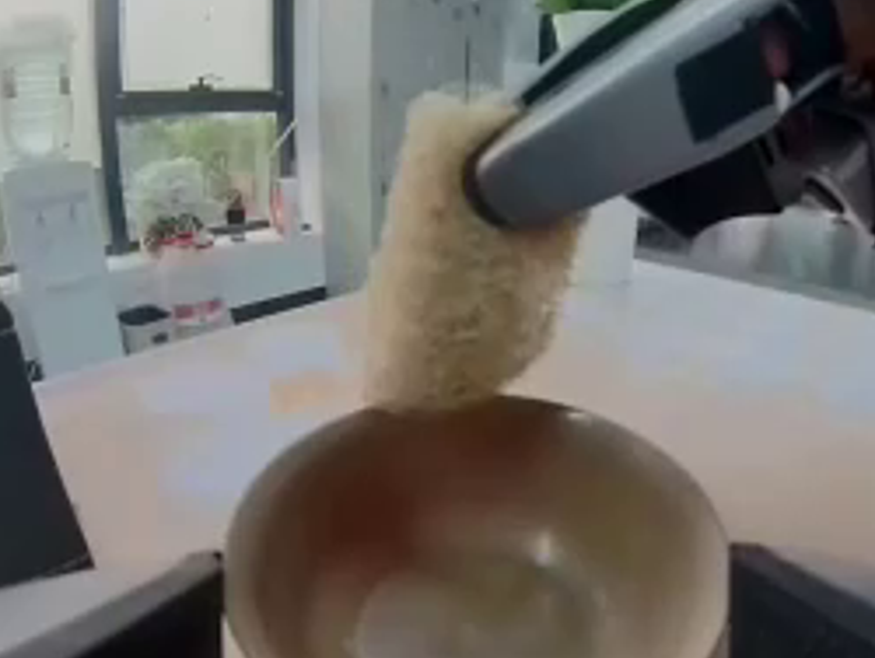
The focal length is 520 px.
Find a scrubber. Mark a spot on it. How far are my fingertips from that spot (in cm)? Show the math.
Where the fingertips would meet: pixel (520, 540), depth: about 11.0 cm
Scrubber: pixel (460, 274), depth: about 13.9 cm
Ahead = object depth - fingertip depth = 13.9 - 11.0 = 2.9 cm
Right of the fingertips: about -1.4 cm
Down from the fingertips: about -6.0 cm
Distance = sqrt(ahead^2 + right^2 + down^2) = sqrt(2.9^2 + (-1.4)^2 + (-6.0)^2) = 6.8 cm
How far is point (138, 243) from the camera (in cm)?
215.9
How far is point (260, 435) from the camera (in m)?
0.227
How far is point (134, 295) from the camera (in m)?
1.917
